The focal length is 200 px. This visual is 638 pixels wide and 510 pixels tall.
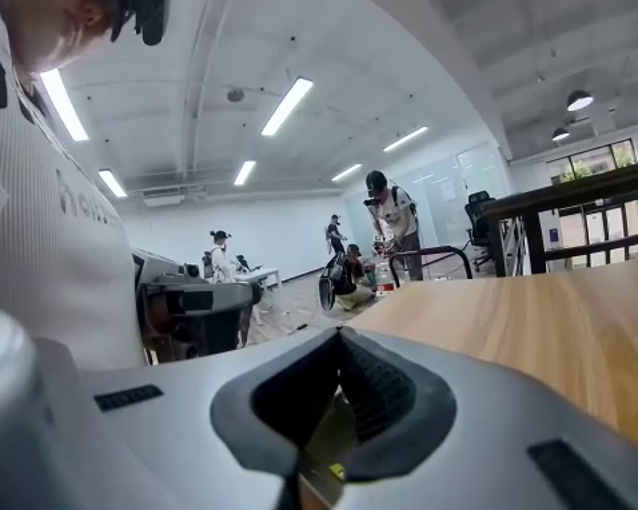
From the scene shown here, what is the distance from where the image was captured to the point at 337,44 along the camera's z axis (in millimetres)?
1895

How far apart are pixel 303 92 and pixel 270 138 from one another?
96.99 inches

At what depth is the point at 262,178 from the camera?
17.671ft

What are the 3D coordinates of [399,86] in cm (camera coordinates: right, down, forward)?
(150.3, -323.5, 286.8)

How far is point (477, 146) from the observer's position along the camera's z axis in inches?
138.39

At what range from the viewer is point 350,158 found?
19.591 feet

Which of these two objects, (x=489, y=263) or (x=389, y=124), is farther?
(x=389, y=124)

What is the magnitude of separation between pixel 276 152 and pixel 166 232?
11.359 feet

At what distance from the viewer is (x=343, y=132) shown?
446.1 cm

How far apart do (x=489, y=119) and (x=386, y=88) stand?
6.772 ft

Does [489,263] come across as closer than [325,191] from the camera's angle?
Yes

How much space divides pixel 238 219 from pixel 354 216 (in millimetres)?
3544

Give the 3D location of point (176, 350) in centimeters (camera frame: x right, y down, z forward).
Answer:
(-16.4, 11.3, 20.4)

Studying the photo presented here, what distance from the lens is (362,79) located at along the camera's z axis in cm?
267.5

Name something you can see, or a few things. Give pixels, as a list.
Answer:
- knife (337, 473)

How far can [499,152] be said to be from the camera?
320.1cm

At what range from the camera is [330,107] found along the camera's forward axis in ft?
10.45

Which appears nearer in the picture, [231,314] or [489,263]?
[231,314]
